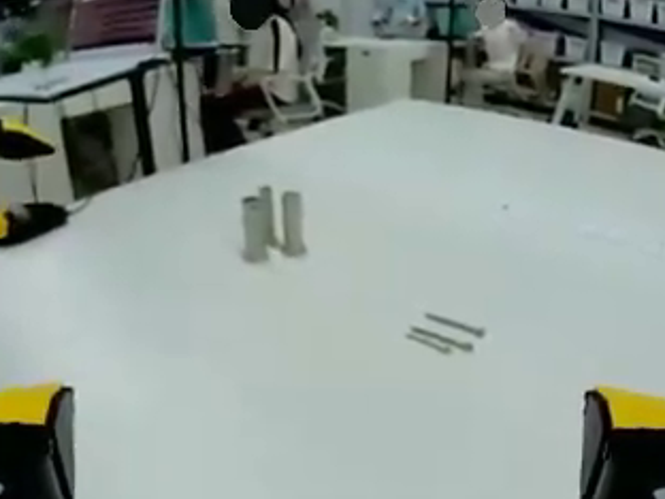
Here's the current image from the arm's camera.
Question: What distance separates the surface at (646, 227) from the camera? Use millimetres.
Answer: 504 millimetres

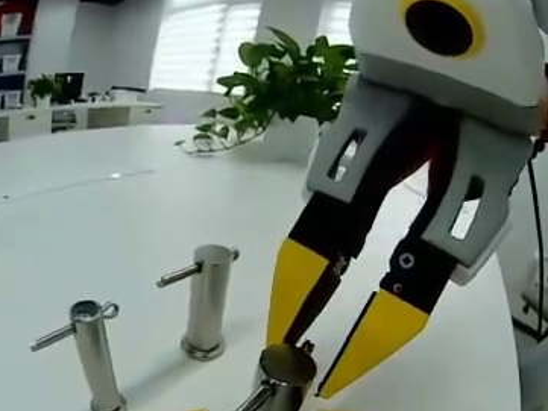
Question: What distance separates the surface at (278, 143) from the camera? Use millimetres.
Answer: 794 millimetres

